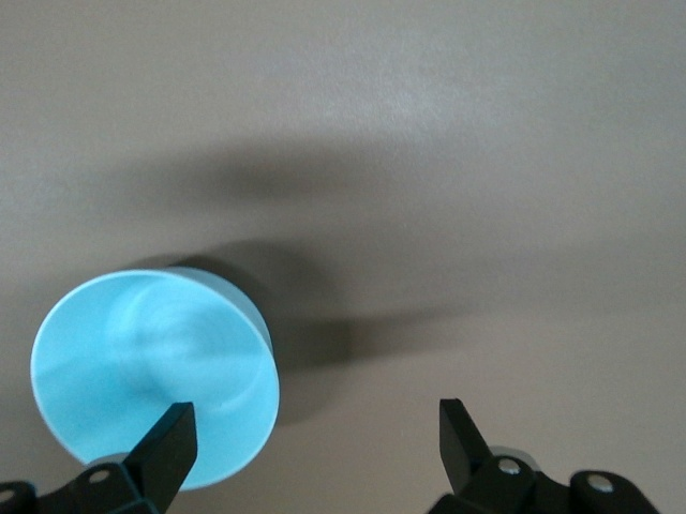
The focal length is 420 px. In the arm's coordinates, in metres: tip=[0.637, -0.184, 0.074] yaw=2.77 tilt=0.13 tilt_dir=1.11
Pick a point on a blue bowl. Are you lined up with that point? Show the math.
Blue bowl: at (139, 342)
Where the gripper would land: (327, 323)
Gap right in the image ≈ -0.113 m
Gap up in the image ≈ -0.008 m
Image right, in the arm's axes = (cos(yaw), sin(yaw)) = (cos(2.77), sin(2.77)) = (-0.932, 0.363)
Image up, in the arm's axes = (-sin(yaw), cos(yaw)) = (-0.363, -0.932)
Move = gap right × image right + gap up × image up = -0.113 × (-0.932, 0.363) + (-0.008) × (-0.363, -0.932) = (0.108, -0.034) m
Target = tip + move = (0.637, -0.184) + (0.108, -0.034) = (0.745, -0.218) m
Length of the move = √(0.108² + (-0.034)²) = 0.113 m
Lined up (within 0.02 m)? 0.113 ≥ 0.02, so no
